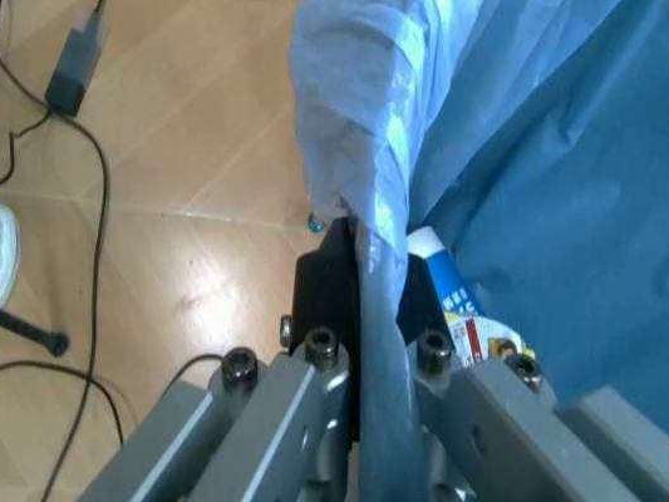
Where along the depth axis is the spot at 129,229, counting from the camera? Report lengths in cm. -> approximately 79.1 cm
camera-to-spot at 249,119 minus camera-to-spot at 52,480? Report lengths in cm. -> approximately 17.5 cm
How far does the spot at 208,141 lie from the point of view of this shot? Report lengths in cm. -> approximately 85.0 cm
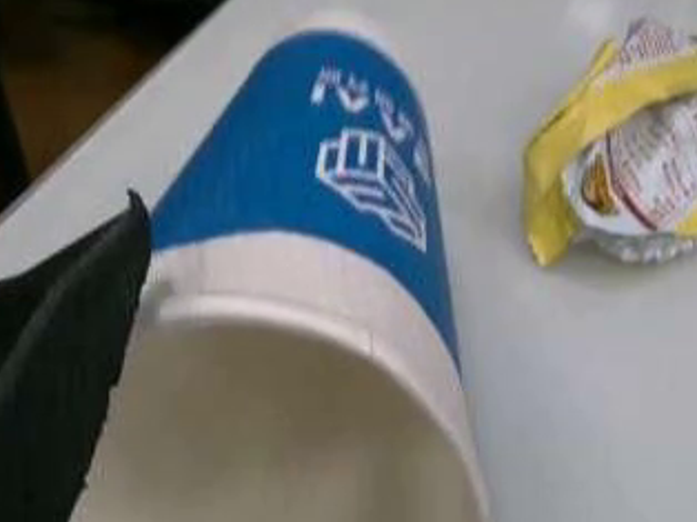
Where along the depth axis is the spot at 196,234, counting from the camera? Report lengths in cm. -> approximately 13.6 cm
camera-to-spot at 604,34 minus camera-to-spot at 258,198? Report lengths in cm. -> approximately 18.4 cm
How far does the spot at 465,16 lie from the point of view of this shot? Report lengths in cm. -> approximately 34.3 cm
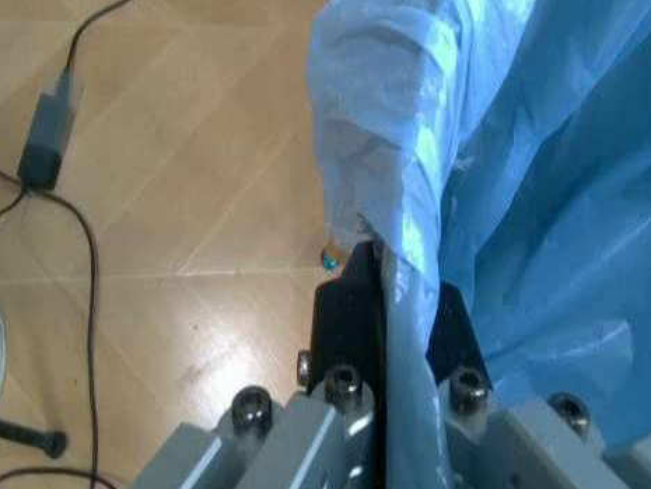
Where along the depth axis is the spot at 65,303, counting from the camera? Report lengths in cm. -> approximately 80.8 cm
camera-to-spot at 291,83 minus camera-to-spot at 10,409? Report lengths in cm. -> approximately 18.7 cm
How far does the spot at 25,479 lie from the point of view of this shot? Report lengths in cm. -> approximately 73.9 cm
